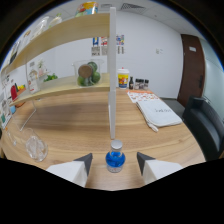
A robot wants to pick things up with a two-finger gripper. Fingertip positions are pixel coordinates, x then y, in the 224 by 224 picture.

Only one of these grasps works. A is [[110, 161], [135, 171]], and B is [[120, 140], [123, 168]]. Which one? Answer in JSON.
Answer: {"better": "B", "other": "finger_hits_object"}

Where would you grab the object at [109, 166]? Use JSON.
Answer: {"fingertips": [[105, 147], [127, 158]]}

